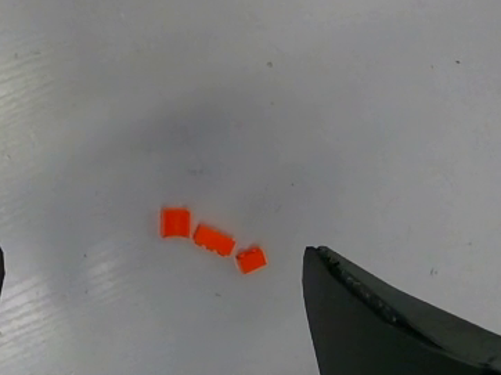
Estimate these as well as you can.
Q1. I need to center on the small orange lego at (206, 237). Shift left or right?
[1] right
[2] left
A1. 1

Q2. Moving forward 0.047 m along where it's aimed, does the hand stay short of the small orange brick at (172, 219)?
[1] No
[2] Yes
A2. 2

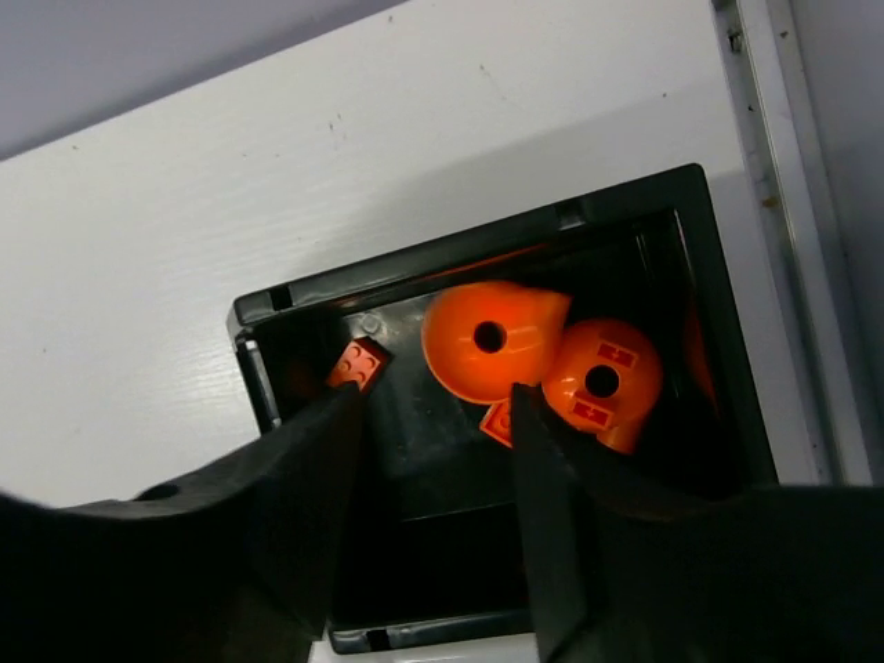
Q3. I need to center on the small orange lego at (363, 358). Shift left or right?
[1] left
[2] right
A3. 1

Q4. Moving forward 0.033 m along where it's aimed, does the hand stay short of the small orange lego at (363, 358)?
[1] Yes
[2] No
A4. 1

